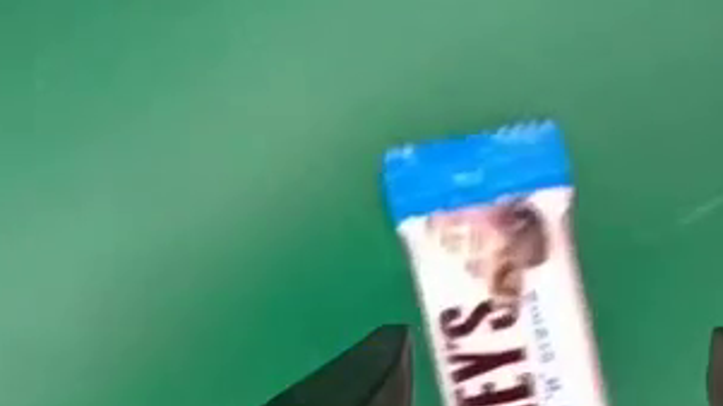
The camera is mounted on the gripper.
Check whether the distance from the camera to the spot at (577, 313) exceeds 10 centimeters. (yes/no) yes
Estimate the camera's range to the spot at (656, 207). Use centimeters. 14.4 centimeters
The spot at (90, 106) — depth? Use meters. 0.143 meters
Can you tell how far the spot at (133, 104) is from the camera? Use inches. 5.6 inches
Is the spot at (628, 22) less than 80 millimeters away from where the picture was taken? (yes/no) no
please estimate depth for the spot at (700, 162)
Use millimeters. 143 millimeters
